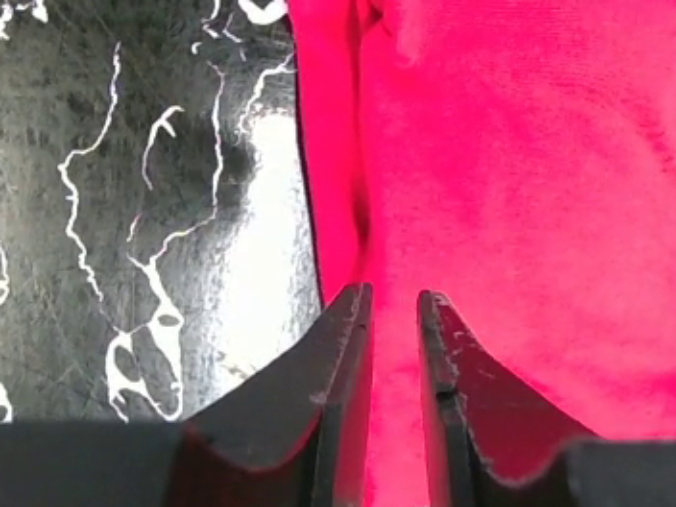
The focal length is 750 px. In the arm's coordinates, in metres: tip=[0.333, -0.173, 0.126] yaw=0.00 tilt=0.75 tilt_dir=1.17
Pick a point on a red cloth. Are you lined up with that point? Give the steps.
Red cloth: pixel (565, 114)
Where the gripper would land if lowered vertically: (281, 209)
Error right in the image ≈ 0.093 m
Error up in the image ≈ 0.033 m
Image right, in the arm's axes = (cos(yaw), sin(yaw)) = (cos(0.00), sin(0.00)) = (1.000, 0.000)
Image up, in the arm's axes = (-sin(yaw), cos(yaw)) = (0.000, 1.000)
Move = error right * image right + error up * image up = 0.093 * (1.000, 0.000) + 0.033 * (0.000, 1.000) = (0.093, 0.033) m
New position = tip + move = (0.333, -0.173) + (0.093, 0.033) = (0.426, -0.140) m
Distance to move = sqrt(0.093^2 + 0.033^2) = 0.099 m
Lined up (within 0.02 m)? 0.099 >= 0.02, so no
